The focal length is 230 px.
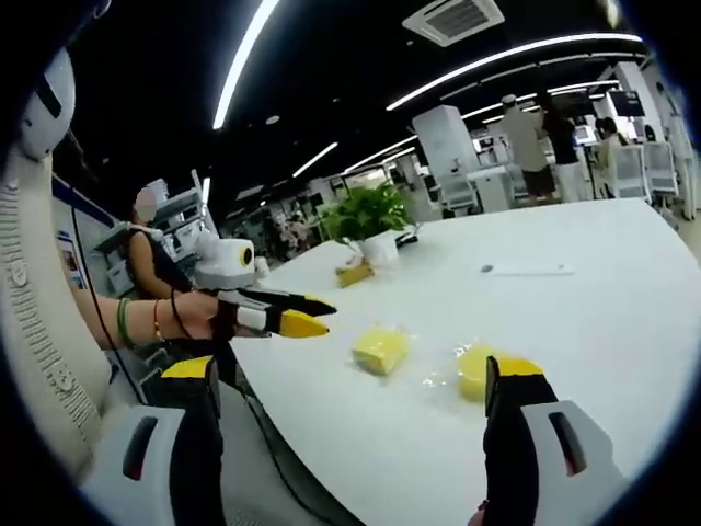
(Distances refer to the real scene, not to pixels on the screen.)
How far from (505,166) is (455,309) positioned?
10.090 ft

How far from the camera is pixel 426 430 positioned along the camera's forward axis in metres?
0.232

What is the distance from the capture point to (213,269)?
0.246 m

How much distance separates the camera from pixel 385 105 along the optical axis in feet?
12.743

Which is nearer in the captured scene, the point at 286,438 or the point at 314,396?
the point at 286,438

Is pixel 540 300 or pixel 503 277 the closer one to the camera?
pixel 540 300

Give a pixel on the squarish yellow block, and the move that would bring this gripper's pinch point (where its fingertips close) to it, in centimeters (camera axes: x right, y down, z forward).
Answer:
(381, 349), offset (4.1, 10.2, 25.6)

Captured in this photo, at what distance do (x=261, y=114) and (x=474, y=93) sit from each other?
5.161 m

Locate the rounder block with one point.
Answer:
[482, 374]

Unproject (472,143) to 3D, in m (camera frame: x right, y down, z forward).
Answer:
(3.001, -2.902, 4.670)

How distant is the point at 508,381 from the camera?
7.1 centimetres

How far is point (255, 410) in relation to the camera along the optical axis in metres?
0.369

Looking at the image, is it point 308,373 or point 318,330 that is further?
point 308,373

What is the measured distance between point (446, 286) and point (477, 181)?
2848mm

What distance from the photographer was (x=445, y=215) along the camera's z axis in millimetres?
3627

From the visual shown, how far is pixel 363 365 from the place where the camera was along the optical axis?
41.6 cm

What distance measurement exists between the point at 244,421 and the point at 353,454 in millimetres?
213

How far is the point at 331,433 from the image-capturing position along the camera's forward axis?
27.9 centimetres

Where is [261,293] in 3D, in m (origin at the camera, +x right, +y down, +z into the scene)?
(-0.121, 0.045, 0.290)
